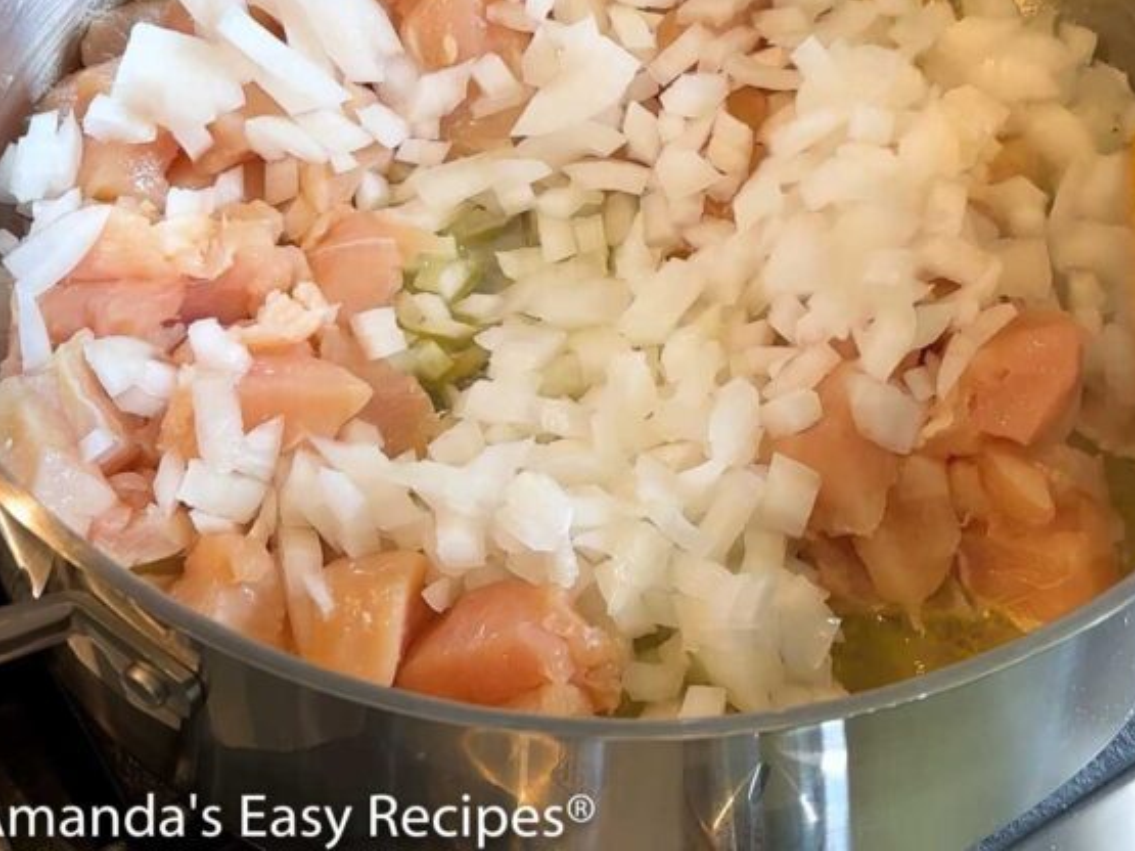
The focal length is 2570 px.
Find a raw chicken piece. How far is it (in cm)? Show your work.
Pixel: (514, 649)
Edge pixels: (412, 649), (622, 653)
Apparent size = sqrt((622 - 412)^2 + (653 - 649)^2) = 210 px
True size: about 3.5 cm
Distance = focal length * true size / apparent size = 2570 * 3.5 / 210 = 42.8 cm
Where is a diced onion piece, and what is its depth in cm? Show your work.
Pixel: (176, 82)
Edge pixels: (125, 50), (221, 115)
Apparent size = sqrt((221 - 125)^2 + (115 - 50)^2) = 116 px
True size: about 2.2 cm
Distance = focal length * true size / apparent size = 2570 * 2.2 / 116 = 48.7 cm
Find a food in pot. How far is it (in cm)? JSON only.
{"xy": [575, 293], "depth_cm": 49.2}
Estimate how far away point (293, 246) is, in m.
0.491
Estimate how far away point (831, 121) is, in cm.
50.7
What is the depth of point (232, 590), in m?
0.433
